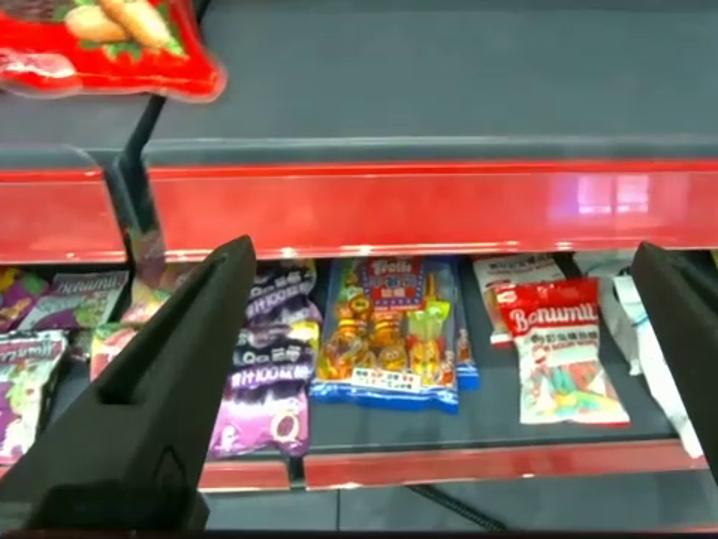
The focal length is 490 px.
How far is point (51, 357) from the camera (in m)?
0.542
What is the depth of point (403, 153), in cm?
20.1
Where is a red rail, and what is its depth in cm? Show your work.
Position in the image: (412, 202)
Edges: (519, 163), (520, 250)
Span in pixels = √((520 - 519)² + (250 - 163)²) = 87 px
Physical span ≈ 3.8 cm
Distance from the camera = focal length × physical span / span in pixels = 490 × 3.8 / 87 = 21.4 cm
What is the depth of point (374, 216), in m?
0.206
